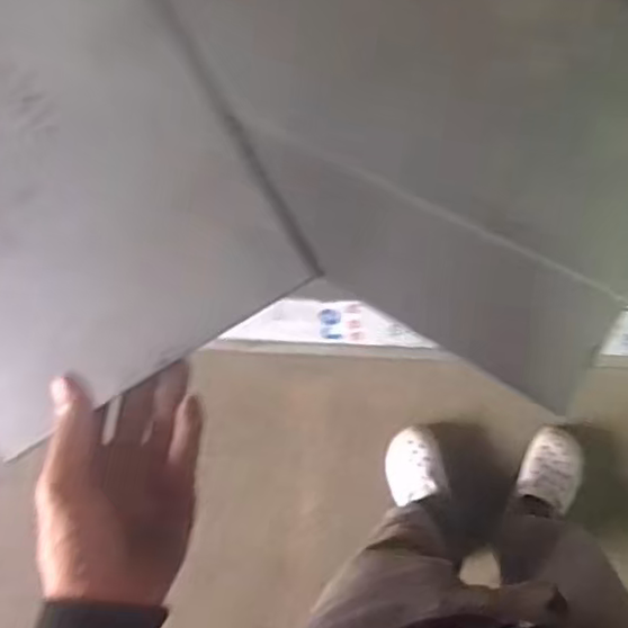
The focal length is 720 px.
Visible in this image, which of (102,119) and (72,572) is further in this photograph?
(102,119)

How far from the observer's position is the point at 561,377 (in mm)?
385

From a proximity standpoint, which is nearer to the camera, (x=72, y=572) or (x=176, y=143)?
(x=72, y=572)

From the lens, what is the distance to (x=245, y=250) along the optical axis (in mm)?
445

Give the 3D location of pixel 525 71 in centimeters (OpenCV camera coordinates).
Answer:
(12.6, -14.2, 41.3)

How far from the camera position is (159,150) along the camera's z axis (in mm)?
467

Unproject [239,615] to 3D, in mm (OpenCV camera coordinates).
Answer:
(-133, 588, 1428)

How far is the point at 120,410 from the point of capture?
49.0cm

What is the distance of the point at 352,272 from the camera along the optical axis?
0.42 m

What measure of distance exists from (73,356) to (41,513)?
0.10m

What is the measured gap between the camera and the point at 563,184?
39.7 centimetres

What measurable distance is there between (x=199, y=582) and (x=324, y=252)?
1.19m

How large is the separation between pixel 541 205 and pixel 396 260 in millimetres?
90

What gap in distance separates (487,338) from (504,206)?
0.08 m

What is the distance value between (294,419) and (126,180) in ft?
3.42

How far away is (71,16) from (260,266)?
0.20 m

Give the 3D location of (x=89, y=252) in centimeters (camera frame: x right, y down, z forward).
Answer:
(-12.8, -3.5, 47.7)

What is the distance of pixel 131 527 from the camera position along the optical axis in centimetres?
44.7

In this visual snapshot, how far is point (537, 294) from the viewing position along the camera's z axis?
39.1 cm

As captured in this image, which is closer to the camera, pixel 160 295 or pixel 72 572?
pixel 72 572

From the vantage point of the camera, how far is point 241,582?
1447 millimetres
